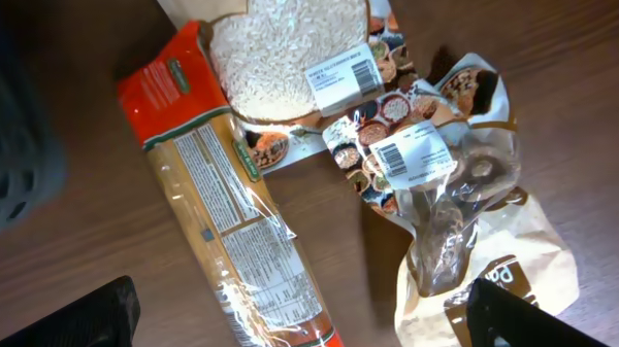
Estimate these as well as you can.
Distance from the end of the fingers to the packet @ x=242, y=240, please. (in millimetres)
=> 153
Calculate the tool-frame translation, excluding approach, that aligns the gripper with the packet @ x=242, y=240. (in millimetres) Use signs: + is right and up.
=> -44, -74
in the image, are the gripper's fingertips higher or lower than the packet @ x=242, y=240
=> lower
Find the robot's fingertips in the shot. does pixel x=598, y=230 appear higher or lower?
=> higher
